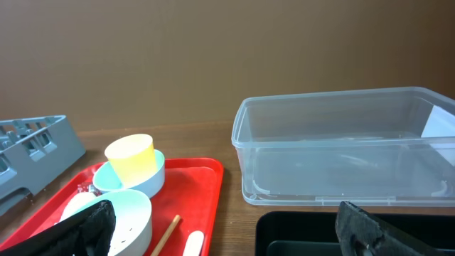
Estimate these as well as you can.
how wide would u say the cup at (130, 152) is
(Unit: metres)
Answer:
My estimate is 0.068m.
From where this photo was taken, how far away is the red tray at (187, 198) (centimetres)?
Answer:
Roughly 37.3cm.
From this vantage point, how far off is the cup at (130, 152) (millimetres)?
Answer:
Maybe 353mm.
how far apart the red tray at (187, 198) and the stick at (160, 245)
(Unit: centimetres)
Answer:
I get 9.3cm.
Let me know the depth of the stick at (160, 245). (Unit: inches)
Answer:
The depth is 11.4in.
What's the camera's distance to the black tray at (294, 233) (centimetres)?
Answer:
About 27.2cm from the camera.
